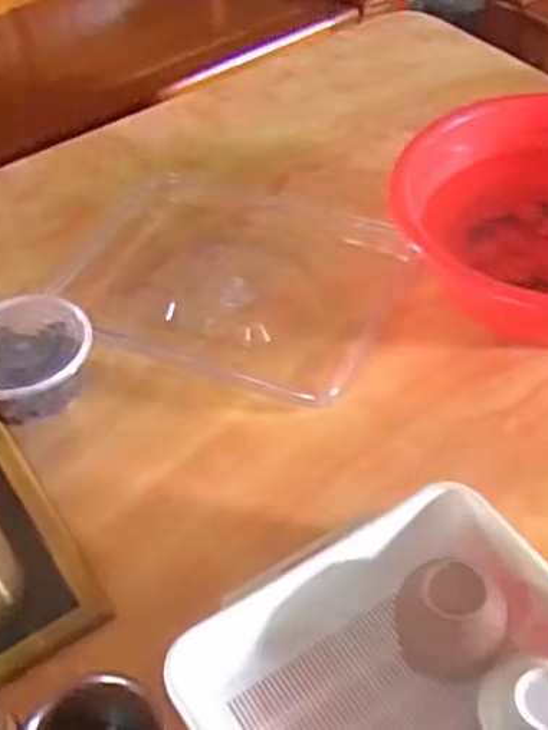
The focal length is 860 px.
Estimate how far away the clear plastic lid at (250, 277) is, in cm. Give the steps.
Edge pixels: (86, 241), (379, 332)
True size ≈ 28.9 cm
Size in the image = sqrt((379 - 86)^2 + (332 - 241)^2) = 307 px
Distance = focal length * true size / size in the image = 860 * 28.9 / 307 = 81.0 cm
